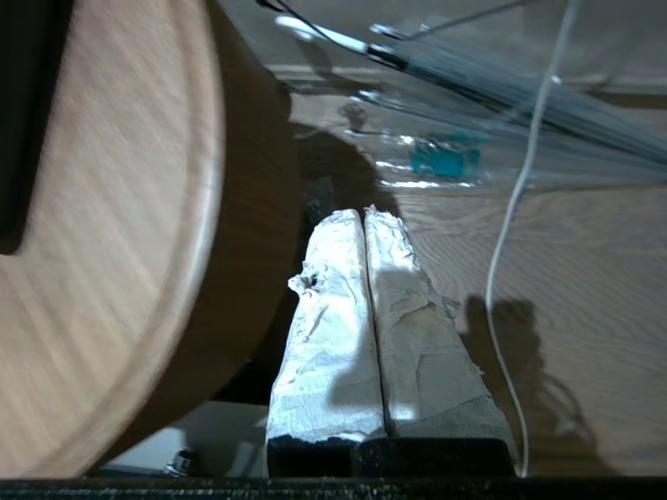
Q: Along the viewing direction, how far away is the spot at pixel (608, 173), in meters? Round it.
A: Approximately 0.69m
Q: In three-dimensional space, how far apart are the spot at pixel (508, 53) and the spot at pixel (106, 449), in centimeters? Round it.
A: Approximately 63cm
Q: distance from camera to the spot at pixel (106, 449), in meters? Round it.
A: Approximately 0.20m
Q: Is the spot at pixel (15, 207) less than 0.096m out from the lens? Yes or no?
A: No
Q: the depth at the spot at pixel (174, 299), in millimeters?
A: Approximately 198mm
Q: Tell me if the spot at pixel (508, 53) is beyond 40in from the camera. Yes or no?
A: No
